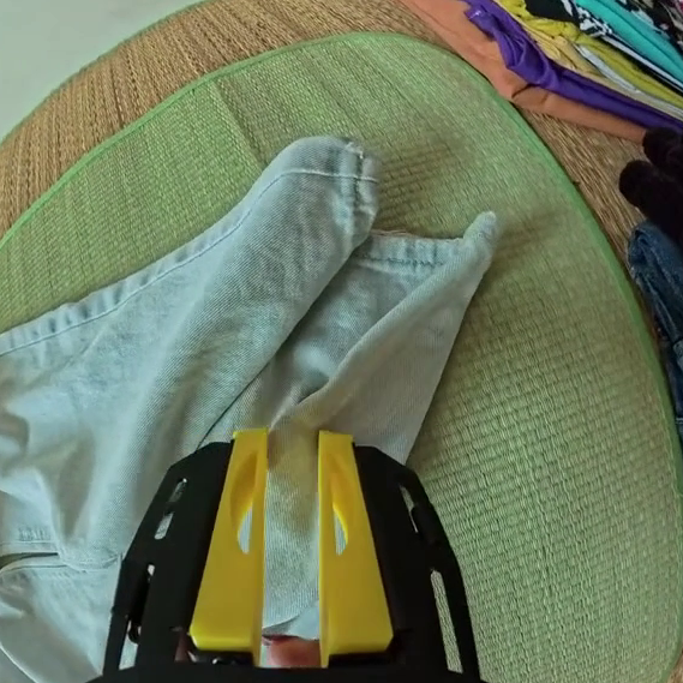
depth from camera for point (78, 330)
Approximately 187 mm.
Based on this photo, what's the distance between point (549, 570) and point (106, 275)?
~321 mm
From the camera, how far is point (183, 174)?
The camera is 203 mm from point (183, 174).
